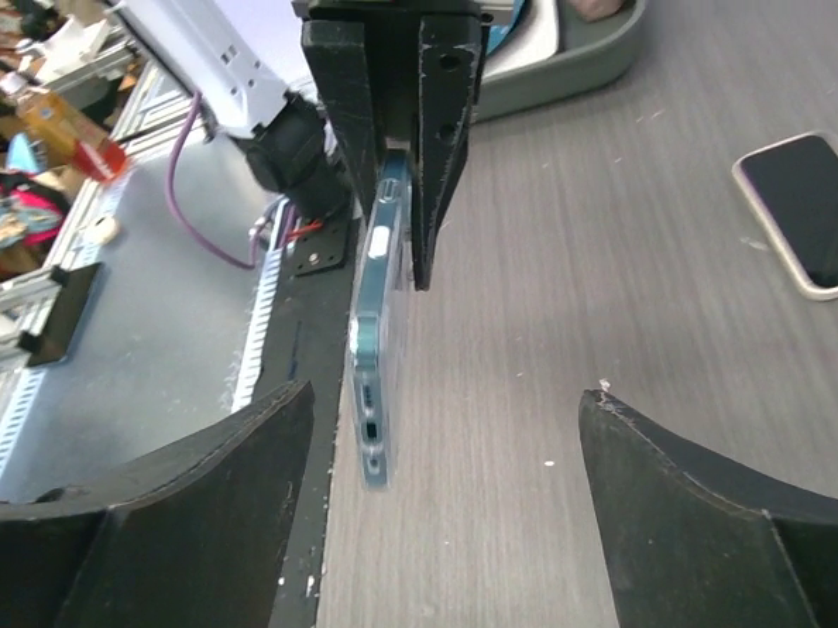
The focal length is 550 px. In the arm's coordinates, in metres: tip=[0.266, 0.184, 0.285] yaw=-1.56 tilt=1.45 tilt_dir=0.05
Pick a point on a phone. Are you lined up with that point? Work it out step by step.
Phone: at (833, 226)
Spot straight below the gripper: (587, 575)
Offset right in the image ≈ 0.214 m
Offset up in the image ≈ 0.228 m
Image right, in the arm's axes = (cos(yaw), sin(yaw)) = (cos(-1.56), sin(-1.56)) = (0.011, -1.000)
Image up, in the arm's axes = (-sin(yaw), cos(yaw)) = (1.000, 0.011)
Move = offset right × image right + offset up × image up = 0.214 × (0.011, -1.000) + 0.228 × (1.000, 0.011) = (0.230, -0.211) m
Goal = tip + move = (0.266, 0.184) + (0.230, -0.211) = (0.496, -0.027) m
Length of the move = √(0.230² + (-0.211)²) = 0.312 m
Lined up (within 0.02 m)? 0.312 ≥ 0.02, so no
